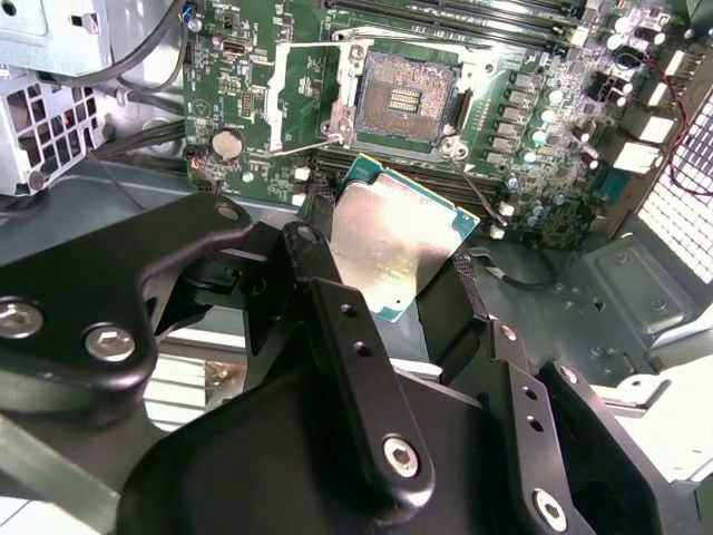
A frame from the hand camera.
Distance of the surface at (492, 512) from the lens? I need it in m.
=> 0.069m
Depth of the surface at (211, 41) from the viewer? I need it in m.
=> 0.270m
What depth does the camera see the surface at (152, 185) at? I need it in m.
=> 0.324m
